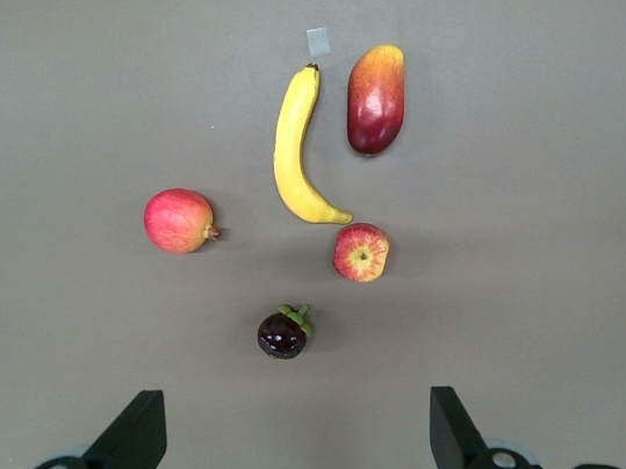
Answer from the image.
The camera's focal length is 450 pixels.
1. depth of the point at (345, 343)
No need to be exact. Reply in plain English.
The distance between the lens and the point at (345, 343) is 60 centimeters.
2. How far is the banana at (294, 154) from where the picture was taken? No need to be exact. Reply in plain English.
From the lens, the banana at (294, 154) is about 51 centimeters away.
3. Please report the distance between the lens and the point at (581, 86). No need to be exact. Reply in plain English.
The scene depth at the point at (581, 86) is 51 centimeters.
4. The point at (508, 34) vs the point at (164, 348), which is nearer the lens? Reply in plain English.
For the point at (508, 34) versus the point at (164, 348), closer to the camera is the point at (508, 34).
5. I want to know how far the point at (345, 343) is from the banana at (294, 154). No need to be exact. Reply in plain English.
Between the point at (345, 343) and the banana at (294, 154), the distance is 26 centimeters.
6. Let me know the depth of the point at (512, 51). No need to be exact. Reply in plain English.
Judging by eye, the point at (512, 51) is 51 centimeters from the camera.
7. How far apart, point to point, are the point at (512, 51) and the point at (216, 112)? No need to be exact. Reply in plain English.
The vector from the point at (512, 51) to the point at (216, 112) has a length of 36 centimeters.
